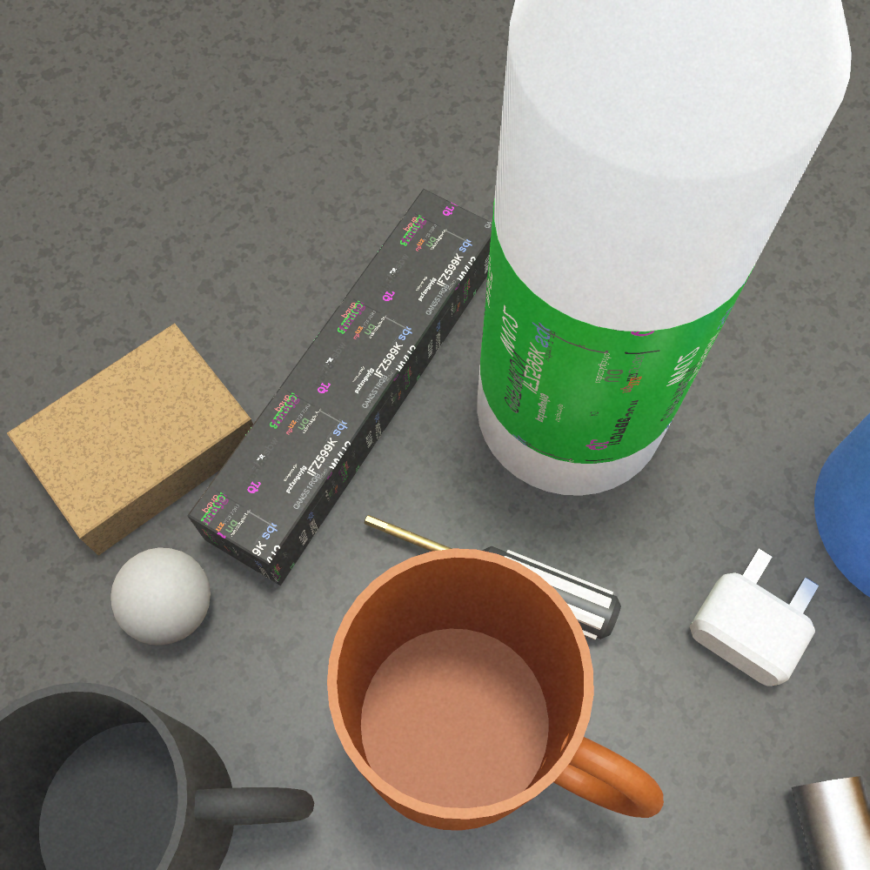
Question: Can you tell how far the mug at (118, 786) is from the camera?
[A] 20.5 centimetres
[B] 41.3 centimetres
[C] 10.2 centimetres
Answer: B

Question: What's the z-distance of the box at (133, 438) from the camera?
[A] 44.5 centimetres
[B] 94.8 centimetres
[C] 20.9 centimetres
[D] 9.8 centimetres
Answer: A

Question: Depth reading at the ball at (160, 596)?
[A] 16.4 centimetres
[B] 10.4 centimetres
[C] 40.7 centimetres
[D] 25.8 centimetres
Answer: C

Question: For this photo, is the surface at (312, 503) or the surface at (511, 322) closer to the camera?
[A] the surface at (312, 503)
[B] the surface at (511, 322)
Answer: B

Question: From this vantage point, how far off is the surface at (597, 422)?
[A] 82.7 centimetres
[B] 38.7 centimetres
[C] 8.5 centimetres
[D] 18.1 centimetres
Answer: B

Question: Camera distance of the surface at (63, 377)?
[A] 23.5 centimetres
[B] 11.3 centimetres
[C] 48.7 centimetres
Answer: C

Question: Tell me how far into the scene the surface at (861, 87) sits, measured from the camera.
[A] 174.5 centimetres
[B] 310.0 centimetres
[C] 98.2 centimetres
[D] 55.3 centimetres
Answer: D

